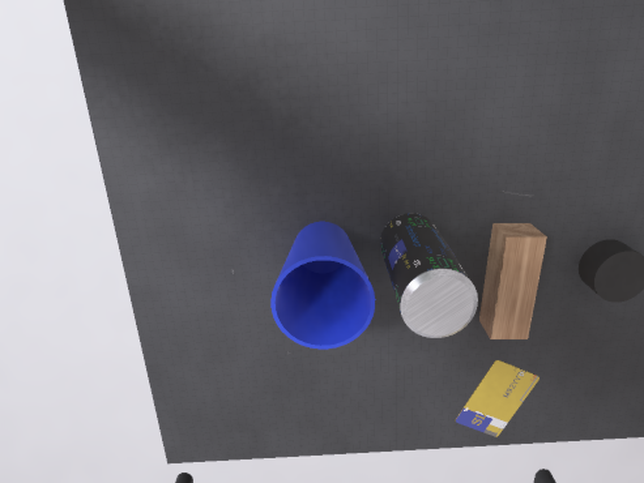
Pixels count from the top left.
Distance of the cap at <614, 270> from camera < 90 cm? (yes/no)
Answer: Yes
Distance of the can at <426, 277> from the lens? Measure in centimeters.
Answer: About 33.5 cm.
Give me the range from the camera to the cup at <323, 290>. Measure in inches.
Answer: It's roughly 17.6 in from the lens.
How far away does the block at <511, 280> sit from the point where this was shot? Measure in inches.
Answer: The depth is 17.3 in.
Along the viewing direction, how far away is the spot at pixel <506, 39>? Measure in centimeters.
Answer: About 41.0 cm.
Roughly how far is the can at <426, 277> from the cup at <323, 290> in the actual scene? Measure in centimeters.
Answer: They're about 13.2 cm apart.
